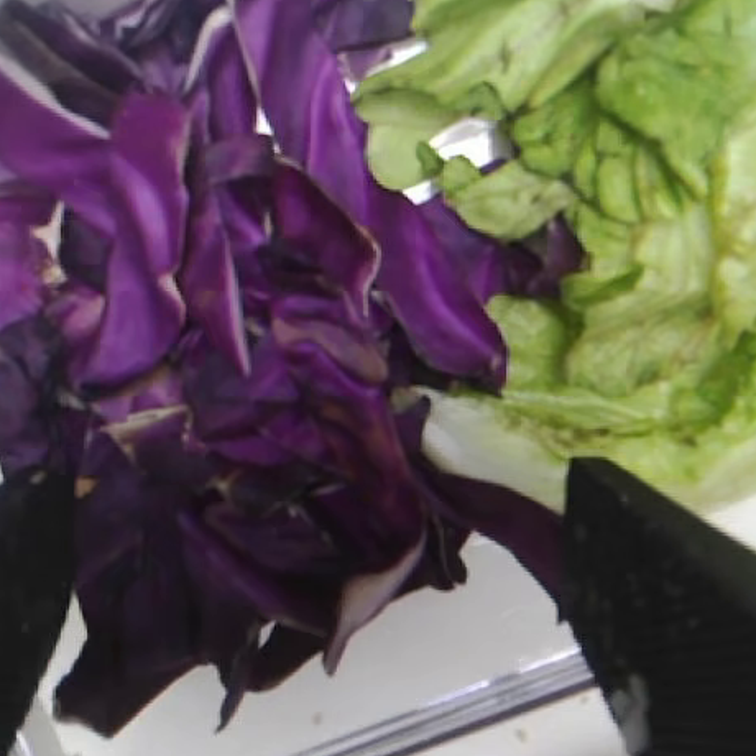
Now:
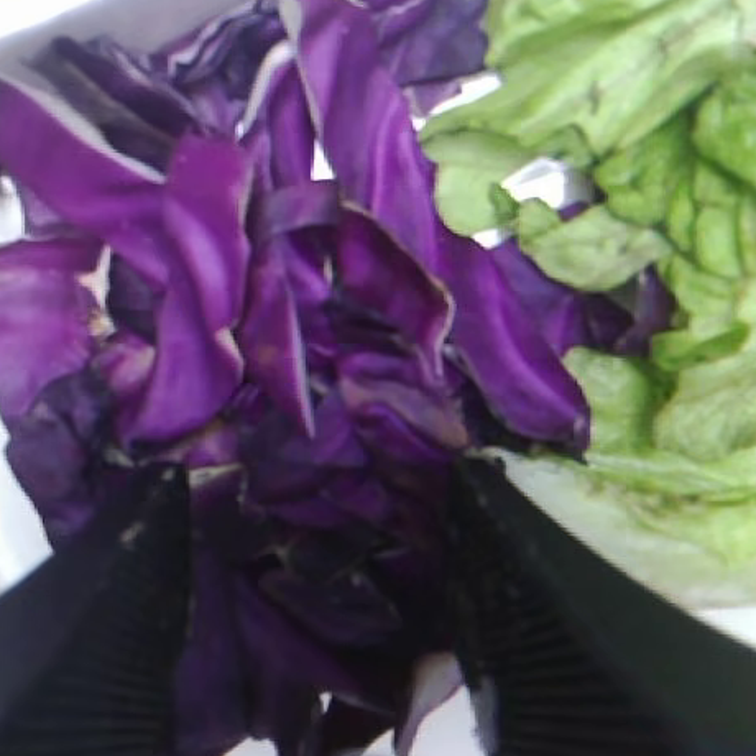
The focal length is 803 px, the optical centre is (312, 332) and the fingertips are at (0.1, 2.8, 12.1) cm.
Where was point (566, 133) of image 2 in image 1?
[479, 91]
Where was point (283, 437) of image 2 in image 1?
[222, 377]
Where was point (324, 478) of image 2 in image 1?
[263, 416]
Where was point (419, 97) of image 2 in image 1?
[352, 62]
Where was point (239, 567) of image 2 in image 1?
[182, 504]
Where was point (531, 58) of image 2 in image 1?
[455, 23]
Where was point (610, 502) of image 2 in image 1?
[526, 435]
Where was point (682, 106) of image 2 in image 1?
[587, 65]
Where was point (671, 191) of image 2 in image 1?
[577, 144]
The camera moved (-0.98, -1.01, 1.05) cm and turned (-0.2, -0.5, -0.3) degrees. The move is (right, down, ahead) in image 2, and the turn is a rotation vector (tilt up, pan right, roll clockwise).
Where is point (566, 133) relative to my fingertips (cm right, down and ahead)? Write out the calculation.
In image 1: (479, 91)
Lens distortion: small
With the camera's turn undone = (479, 91) rotated by (0.2, 0.5, 0.3) degrees = (488, 88)
Shift in x = 488 - 566 = -78 px
Pixels from centre = 488 - 312 = 176 px
Depth = (focal length * move right - pixels from centre * move ahead) / shift = (803 * (-0.98) - 176 * 1.05) / (-78) = (-786.94 - 184.8) / (-78) = -971.74 / (-78) = 12.5 cm
Right of the camera = (x - centre x) * depth / focal length = (566 - 312) * 12.5 / 803 = 4.0 cm
Down from the camera = (y - centre y) * depth / focal length = (133 - 332) * 12.5 / 803 = -3.1 cm
From the fingertips = (right, down, depth) - fingertips = (4.0, -3.1, 12.5) - (0.1, 2.8, 12.1) = (3.9, -5.9, 0.4) cm
Between the fingers? no
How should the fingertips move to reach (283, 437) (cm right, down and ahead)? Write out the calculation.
In image 1: (222, 377)
Lens distortion: small
With the camera's turn undone = (222, 377) rotated by (0.2, 0.5, 0.3) degrees = (229, 374)
Shift in y = 374 - 437 = -63 px
Pixels from centre = 374 - 332 = 42 px
Depth = (focal length * move down - pixels from centre * move ahead) / shift = (803 * (-1.01) - 42 * 1.05) / (-63) = (-811.03 - 44.1) / (-63) = -855.13 / (-63) = 13.6 cm
Right of the camera = (x - centre x) * depth / focal length = (283 - 312) * 13.6 / 803 = -0.5 cm
Down from the camera = (y - centre y) * depth / focal length = (437 - 332) * 13.6 / 803 = 1.8 cm
From the fingertips = (right, down, depth) - fingertips = (-0.5, 1.8, 13.6) - (0.1, 2.8, 12.1) = (-0.6, -1.0, 1.5) cm
Between the fingers? no
